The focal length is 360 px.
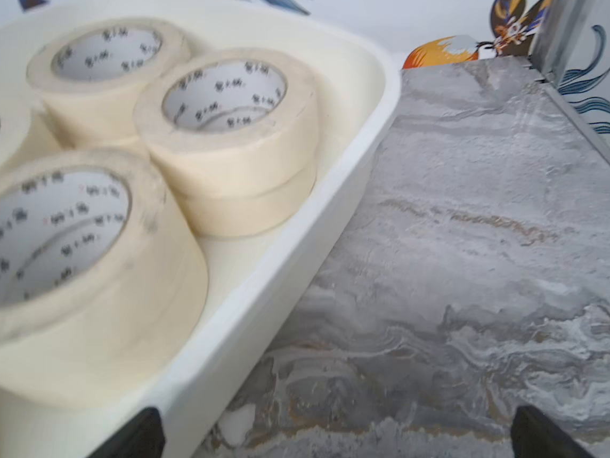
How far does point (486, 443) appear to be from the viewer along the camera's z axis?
16.7 cm

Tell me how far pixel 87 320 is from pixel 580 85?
0.48 meters

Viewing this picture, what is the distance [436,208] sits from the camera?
0.867 feet

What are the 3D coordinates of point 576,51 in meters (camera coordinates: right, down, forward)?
(0.300, -0.183, 0.363)

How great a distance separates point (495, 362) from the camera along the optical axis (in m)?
0.19

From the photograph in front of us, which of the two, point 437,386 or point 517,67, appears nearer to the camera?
point 437,386

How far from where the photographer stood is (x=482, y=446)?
16.6cm

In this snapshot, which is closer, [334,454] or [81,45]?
[334,454]

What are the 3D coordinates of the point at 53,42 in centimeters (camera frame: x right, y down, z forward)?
(-17.5, -12.3, 27.1)

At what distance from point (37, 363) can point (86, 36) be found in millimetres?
219

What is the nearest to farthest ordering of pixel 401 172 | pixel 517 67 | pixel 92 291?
1. pixel 92 291
2. pixel 401 172
3. pixel 517 67

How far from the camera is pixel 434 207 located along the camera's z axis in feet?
0.87

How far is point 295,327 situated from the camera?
21.7 cm

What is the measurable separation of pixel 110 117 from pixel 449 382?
9.75 inches

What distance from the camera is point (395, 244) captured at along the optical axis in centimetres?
24.7

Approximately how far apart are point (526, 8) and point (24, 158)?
0.48 metres

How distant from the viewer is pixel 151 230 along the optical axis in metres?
0.16

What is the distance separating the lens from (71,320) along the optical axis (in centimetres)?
14.0

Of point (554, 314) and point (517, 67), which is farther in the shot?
point (517, 67)

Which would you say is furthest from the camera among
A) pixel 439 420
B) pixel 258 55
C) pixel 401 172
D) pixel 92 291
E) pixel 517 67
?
pixel 517 67

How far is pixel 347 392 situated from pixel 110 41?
275 mm

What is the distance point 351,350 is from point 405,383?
0.112ft

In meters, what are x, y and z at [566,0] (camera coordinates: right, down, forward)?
(0.273, -0.222, 0.343)
